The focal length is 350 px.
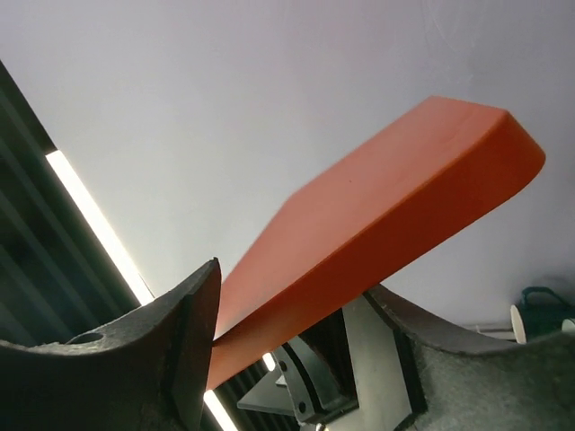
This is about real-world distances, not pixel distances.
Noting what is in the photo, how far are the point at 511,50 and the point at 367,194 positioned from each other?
0.476m

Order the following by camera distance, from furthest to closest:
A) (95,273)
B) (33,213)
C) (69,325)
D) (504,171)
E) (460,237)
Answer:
(95,273) > (69,325) > (33,213) > (460,237) > (504,171)

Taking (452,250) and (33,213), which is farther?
(33,213)

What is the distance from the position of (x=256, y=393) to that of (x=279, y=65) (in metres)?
0.668

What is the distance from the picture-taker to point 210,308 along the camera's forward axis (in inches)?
4.86

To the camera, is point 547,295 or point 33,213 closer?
point 547,295

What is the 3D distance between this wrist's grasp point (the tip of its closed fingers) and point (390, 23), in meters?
0.457

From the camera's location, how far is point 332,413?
0.254 metres

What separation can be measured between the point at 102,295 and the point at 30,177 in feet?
2.392

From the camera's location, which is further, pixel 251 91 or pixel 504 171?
pixel 251 91

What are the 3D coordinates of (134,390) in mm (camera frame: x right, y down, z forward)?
(-27, 31, 63)

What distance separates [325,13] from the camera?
488mm

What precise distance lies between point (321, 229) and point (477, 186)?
65 millimetres

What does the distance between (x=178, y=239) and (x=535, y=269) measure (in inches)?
27.64

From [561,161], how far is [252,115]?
47.8cm

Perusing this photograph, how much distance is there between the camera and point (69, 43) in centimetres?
58.9

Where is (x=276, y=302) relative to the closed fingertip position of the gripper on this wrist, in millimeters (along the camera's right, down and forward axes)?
(-1, 8, -32)

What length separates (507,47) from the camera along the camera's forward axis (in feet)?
1.504

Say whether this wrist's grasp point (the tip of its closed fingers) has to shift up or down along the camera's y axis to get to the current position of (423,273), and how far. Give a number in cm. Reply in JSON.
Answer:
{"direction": "down", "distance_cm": 9.0}

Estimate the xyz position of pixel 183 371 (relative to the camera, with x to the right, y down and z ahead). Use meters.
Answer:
(-0.027, 0.041, 0.092)

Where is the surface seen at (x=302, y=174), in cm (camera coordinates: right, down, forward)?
(2.9, -7.4, 62.5)

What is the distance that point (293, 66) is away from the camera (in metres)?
0.534

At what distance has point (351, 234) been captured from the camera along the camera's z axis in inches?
4.05

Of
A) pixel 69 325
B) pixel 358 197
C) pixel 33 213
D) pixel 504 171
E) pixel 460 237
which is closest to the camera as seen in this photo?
pixel 504 171

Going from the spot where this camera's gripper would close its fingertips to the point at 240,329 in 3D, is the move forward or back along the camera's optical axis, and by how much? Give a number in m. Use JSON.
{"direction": "back", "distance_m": 0.024}

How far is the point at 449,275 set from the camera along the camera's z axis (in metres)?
0.668

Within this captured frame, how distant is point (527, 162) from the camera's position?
84 millimetres
